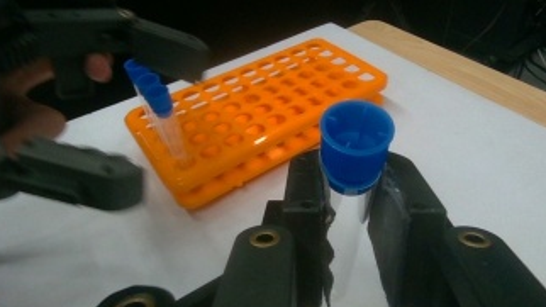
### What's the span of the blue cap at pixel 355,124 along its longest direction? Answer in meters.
0.021 meters.

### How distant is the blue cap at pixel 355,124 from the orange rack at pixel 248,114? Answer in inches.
10.9 inches.

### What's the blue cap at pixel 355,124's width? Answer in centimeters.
1.4 centimeters.

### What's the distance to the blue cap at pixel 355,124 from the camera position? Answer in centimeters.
8.1 centimeters.

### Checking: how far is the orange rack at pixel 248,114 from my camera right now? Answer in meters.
0.346 meters.

